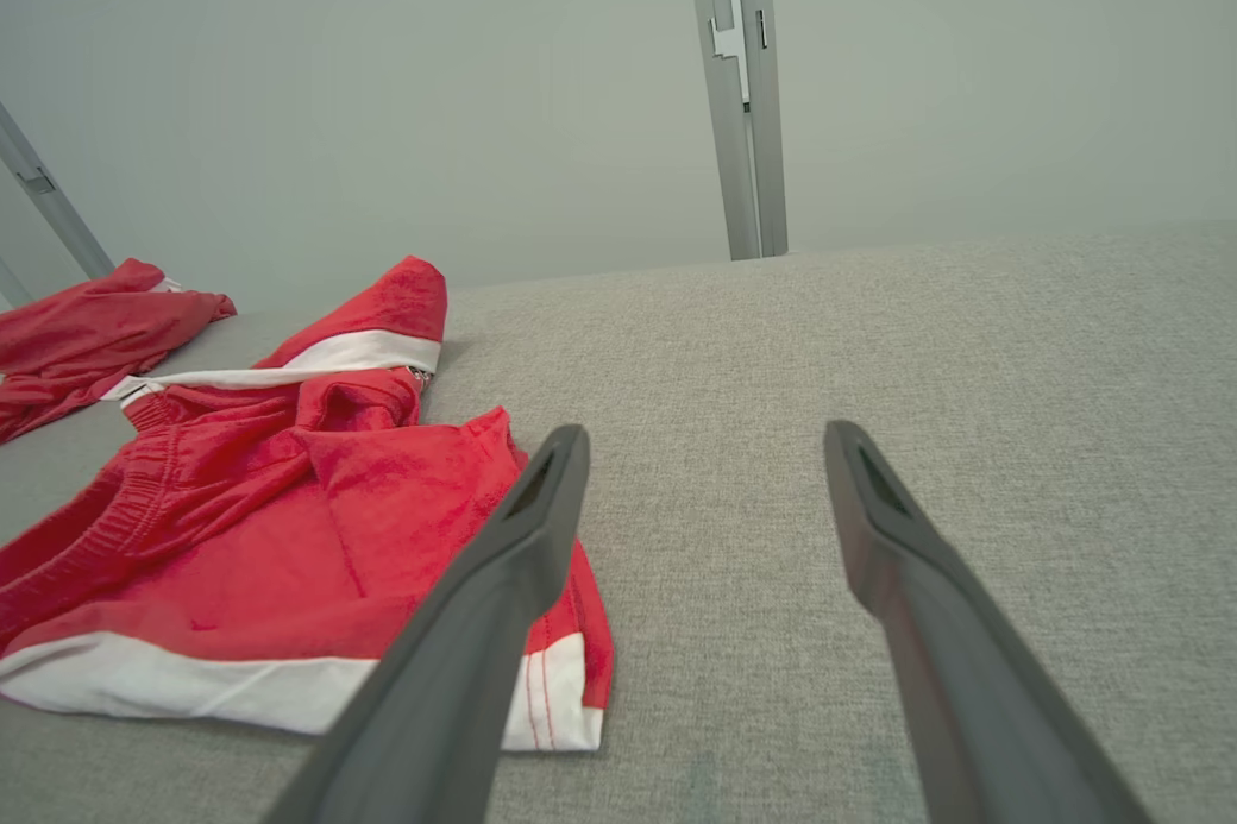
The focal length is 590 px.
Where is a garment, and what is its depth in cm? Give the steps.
Location: (281, 539)
Endpoints: (97, 711), (443, 283)
Size in the image = √((443 - 97)² + (711 - 283)²) = 550 px
True size ≈ 24.0 cm
Depth = focal length × true size / size in the image = 590 × 24.0 / 550 = 25.7 cm
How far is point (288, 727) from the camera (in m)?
0.172
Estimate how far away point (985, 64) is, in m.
0.585
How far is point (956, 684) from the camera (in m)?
0.062
